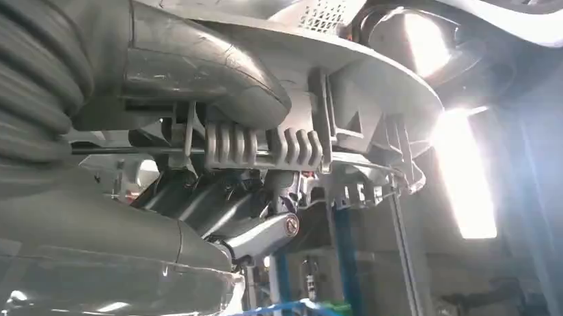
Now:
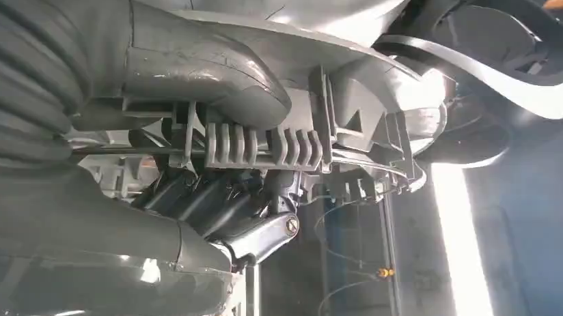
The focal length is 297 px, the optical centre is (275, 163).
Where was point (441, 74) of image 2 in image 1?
[439, 19]
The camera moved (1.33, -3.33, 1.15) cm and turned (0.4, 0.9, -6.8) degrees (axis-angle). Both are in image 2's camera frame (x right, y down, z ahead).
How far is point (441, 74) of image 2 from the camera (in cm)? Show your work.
Match in image 1: (439, 19)
Lens distortion: small
Without the rotation = (439, 19) rotated by (-0.4, -0.9, 6.8) degrees = (448, 43)
Parallax in y = 43 - 74 = -31 px
Pixels from centre = 43 - 163 = -120 px
Depth = (focal length * move down - pixels from centre * move ahead) / parallax = (297 * (-3.33) - (-120) * 1.15) / (-31) = (-989.01 - (-138)) / (-31) = -851.01 / (-31) = 27.5 cm
